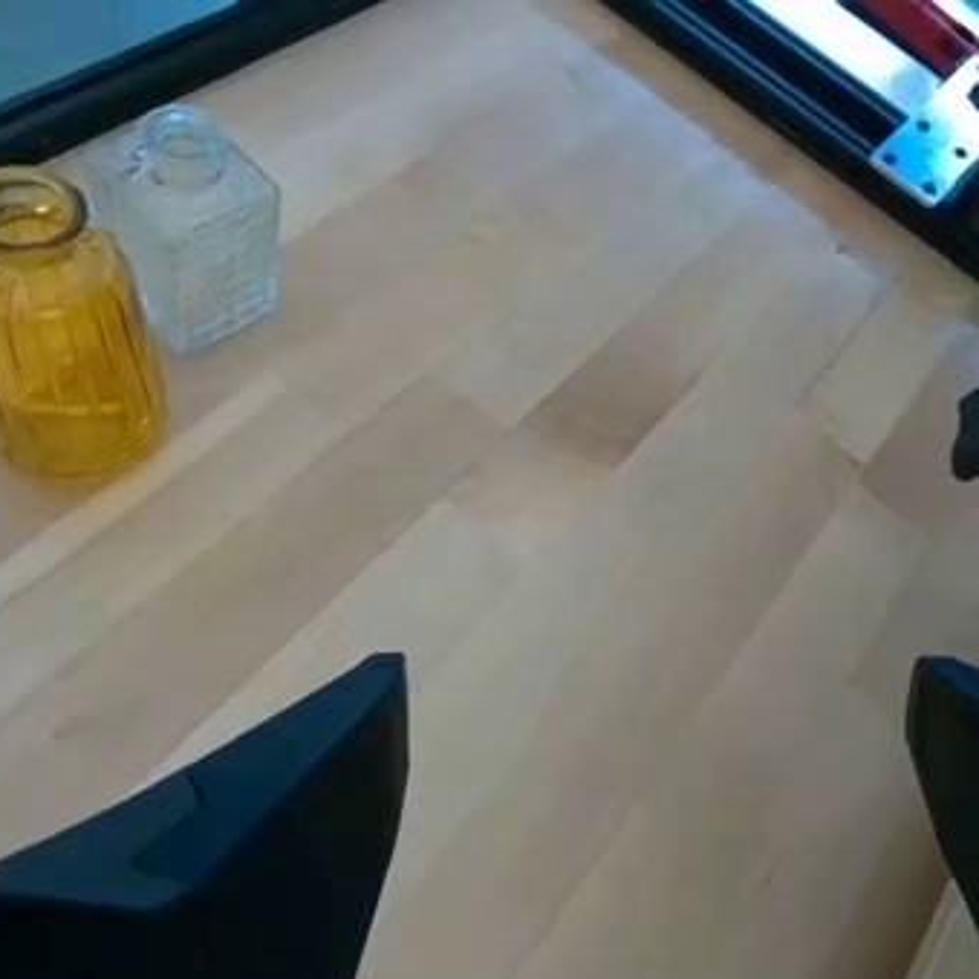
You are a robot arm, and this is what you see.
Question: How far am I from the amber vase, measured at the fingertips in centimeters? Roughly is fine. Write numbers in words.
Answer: twenty-eight centimetres

